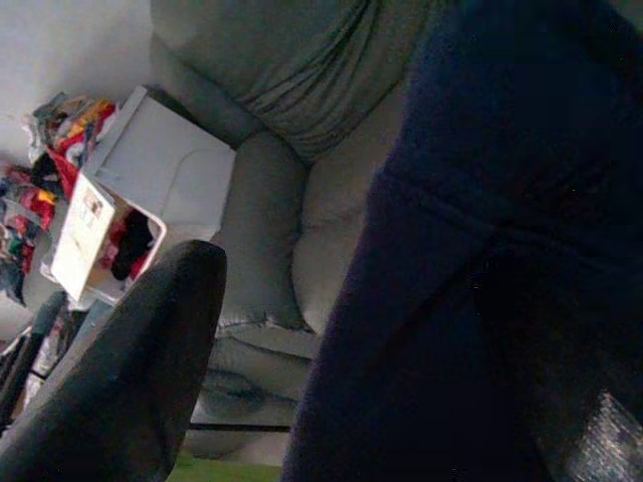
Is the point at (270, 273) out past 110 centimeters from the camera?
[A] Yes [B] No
[B]

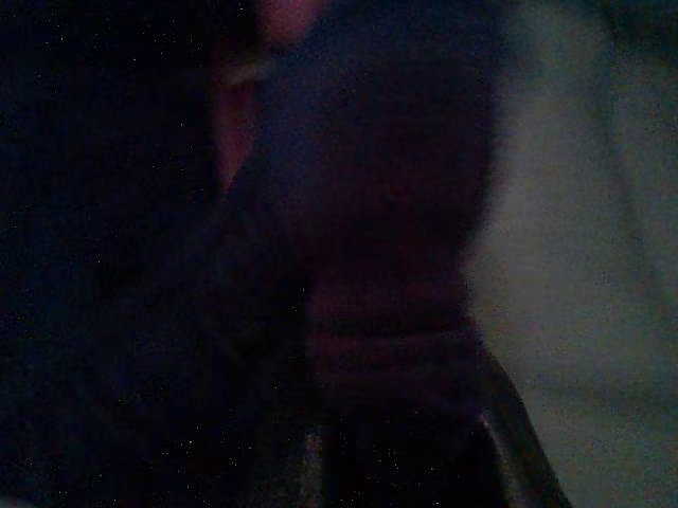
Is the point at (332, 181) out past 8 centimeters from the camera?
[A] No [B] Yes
[A]

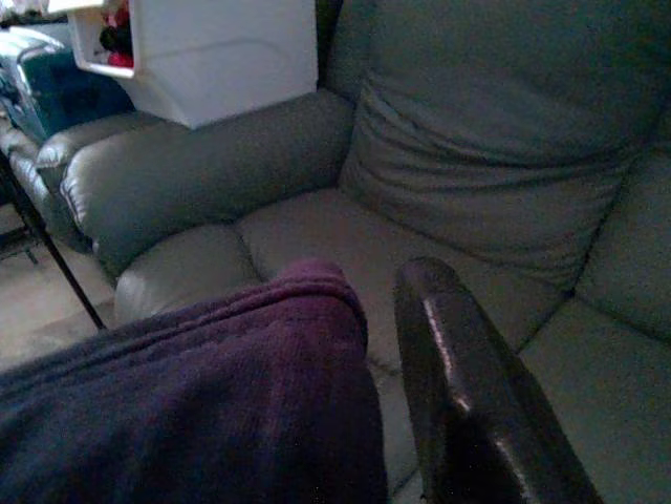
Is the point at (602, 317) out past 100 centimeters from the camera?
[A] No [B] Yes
[A]

